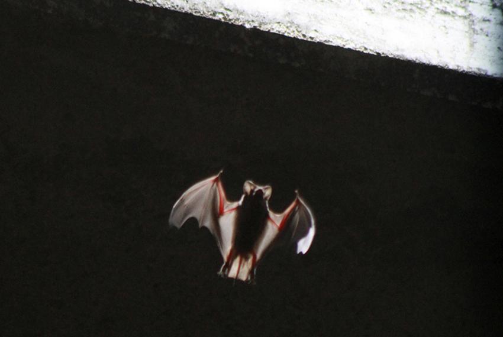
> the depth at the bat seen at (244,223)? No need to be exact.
68 centimetres
